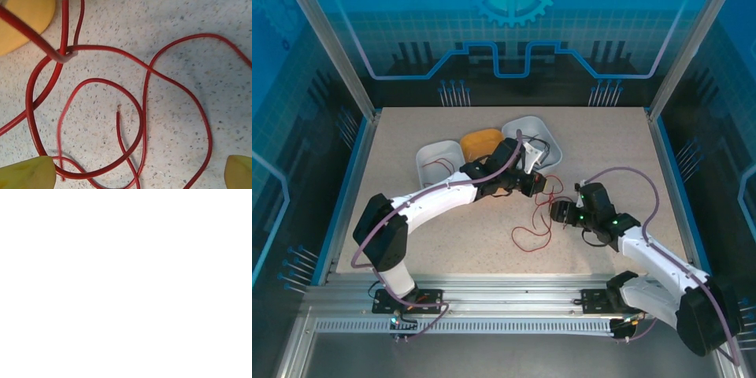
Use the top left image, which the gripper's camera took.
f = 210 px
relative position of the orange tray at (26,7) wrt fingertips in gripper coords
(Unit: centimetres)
12.1 cm to the left, 4.9 cm up and 17.7 cm forward
